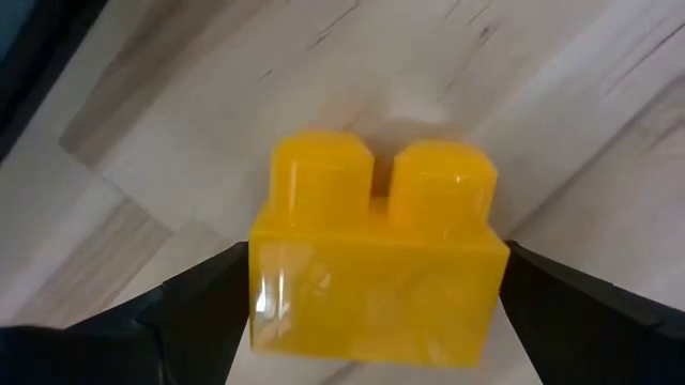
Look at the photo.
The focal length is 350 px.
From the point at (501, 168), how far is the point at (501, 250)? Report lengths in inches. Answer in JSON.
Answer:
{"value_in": 1.3}
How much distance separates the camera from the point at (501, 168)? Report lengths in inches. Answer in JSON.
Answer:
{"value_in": 4.2}
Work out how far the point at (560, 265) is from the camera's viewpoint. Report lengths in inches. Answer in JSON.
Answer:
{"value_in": 3.4}
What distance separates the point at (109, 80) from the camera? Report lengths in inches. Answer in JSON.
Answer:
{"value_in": 3.9}
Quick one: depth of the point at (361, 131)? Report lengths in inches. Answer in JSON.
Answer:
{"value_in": 4.1}
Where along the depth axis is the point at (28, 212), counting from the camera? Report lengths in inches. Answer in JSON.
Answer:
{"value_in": 4.4}
